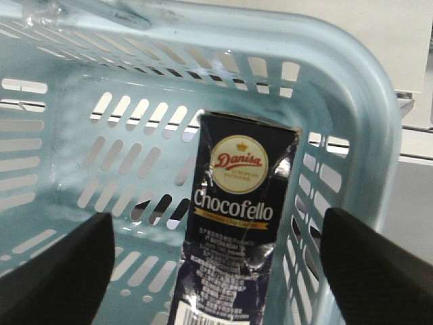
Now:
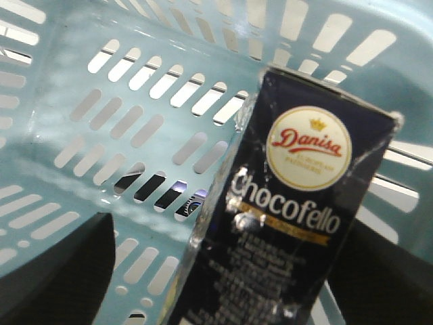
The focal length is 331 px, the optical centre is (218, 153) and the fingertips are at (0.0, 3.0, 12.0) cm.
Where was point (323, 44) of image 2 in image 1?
[261, 72]
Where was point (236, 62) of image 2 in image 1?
[210, 91]
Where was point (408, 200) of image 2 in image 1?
[337, 182]
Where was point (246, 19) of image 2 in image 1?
[198, 65]
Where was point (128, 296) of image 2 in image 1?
[154, 302]
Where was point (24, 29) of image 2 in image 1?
[33, 101]
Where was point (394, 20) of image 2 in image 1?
[288, 57]
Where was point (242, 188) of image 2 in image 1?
[201, 200]
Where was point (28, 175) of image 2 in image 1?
[59, 219]
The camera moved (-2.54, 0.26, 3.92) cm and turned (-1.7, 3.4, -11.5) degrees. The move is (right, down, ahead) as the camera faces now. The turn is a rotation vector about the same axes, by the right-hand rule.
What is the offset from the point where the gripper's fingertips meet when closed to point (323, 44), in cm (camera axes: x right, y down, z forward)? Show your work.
In image 1: (261, 72)
Lens distortion: small
Corrected for the turn = (261, 72) rotated by (1.7, -3.4, 11.5) degrees = (258, 70)
Shift in x = 258 - 323 = -65 px
Pixels from centre = 258 - 218 = 40 px
Depth = (focal length * move right - pixels from centre * move ahead) / shift = (331 * (-2.54) - 40 * 3.92) / (-65) = (-840.74 - 156.8) / (-65) = -997.54 / (-65) = 15.3 cm
Right of the camera = (x - centre x) * depth / focal length = (323 - 218) * 15.3 / 331 = 4.9 cm
Down from the camera = (y - centre y) * depth / focal length = (44 - 153) * 15.3 / 331 = -5.0 cm
Offset = (right, down, depth) - fingertips = (4.9, -5.0, 15.3) - (0.0, 3.0, 12.0) = (4.9, -8.0, 3.3) cm
If I closed now, would that point be between the fingertips? no
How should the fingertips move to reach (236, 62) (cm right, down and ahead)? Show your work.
In image 1: (210, 91)
Lens distortion: small
Corrected for the turn = (210, 91) rotated by (1.7, -3.4, 11.5) degrees = (204, 78)
Shift in x = 204 - 236 = -32 px
Pixels from centre = 204 - 218 = -14 px
Depth = (focal length * move right - pixels from centre * move ahead) / shift = (331 * (-2.54) - (-14) * 3.92) / (-32) = (-840.74 - (-54.88)) / (-32) = -785.86 / (-32) = 24.6 cm
Right of the camera = (x - centre x) * depth / focal length = (236 - 218) * 24.6 / 331 = 1.3 cm
Down from the camera = (y - centre y) * depth / focal length = (62 - 153) * 24.6 / 331 = -6.8 cm
Offset = (right, down, depth) - fingertips = (1.3, -6.8, 24.6) - (0.0, 3.0, 12.0) = (1.3, -9.8, 12.6) cm
If I closed now, would that point be between the fingertips? no
